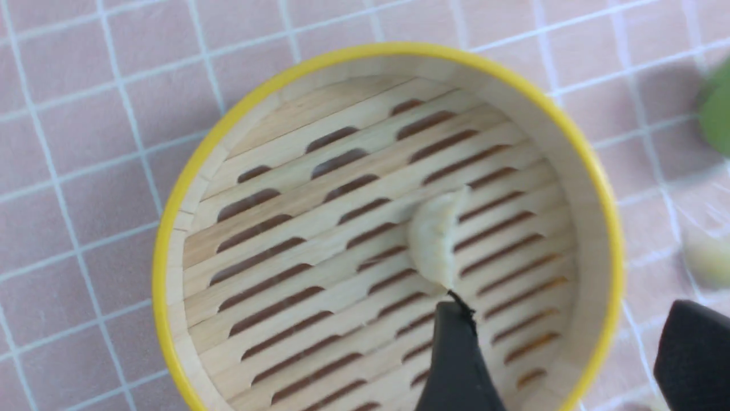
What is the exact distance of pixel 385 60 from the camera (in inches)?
9.46

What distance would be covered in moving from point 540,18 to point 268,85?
17.9cm

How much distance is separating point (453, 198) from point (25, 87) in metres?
0.239

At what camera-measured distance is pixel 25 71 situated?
11.10 inches

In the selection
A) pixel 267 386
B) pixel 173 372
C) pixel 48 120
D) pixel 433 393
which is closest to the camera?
pixel 433 393

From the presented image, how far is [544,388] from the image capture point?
0.833ft

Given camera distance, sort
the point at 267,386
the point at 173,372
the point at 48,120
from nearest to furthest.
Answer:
the point at 173,372 < the point at 267,386 < the point at 48,120

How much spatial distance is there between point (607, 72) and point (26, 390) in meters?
0.378

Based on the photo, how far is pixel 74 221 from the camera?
0.931 ft

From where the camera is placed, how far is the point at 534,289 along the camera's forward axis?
0.267 metres

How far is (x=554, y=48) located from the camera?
312mm

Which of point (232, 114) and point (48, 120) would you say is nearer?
point (232, 114)

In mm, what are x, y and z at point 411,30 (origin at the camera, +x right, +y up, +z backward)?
(25, 107, -306)

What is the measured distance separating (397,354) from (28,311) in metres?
0.200

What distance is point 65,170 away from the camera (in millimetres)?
284

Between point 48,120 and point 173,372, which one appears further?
point 48,120

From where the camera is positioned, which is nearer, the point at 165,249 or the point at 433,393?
the point at 433,393

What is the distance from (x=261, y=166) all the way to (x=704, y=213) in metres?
0.272

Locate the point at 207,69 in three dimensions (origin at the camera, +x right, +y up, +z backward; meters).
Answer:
(-0.091, 0.081, -0.292)

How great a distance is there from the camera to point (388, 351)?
26.1 centimetres

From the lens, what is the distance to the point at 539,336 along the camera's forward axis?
0.860 ft

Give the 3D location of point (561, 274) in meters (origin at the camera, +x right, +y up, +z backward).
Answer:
(0.098, -0.032, -0.263)

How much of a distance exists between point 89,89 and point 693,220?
365 mm
